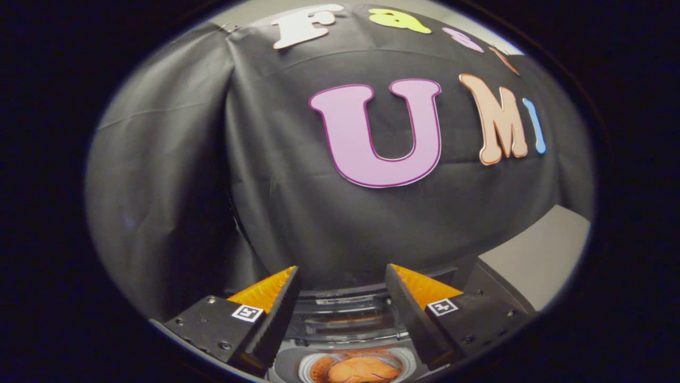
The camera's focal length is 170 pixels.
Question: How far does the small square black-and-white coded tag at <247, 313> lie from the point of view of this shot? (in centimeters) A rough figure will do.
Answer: 6 cm

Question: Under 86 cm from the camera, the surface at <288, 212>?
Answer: Yep

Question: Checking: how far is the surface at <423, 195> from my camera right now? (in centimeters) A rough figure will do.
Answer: 41 cm

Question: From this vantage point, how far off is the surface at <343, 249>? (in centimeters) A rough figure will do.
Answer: 46 cm

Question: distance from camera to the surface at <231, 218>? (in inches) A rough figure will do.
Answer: 14 in

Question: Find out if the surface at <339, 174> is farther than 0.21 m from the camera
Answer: Yep

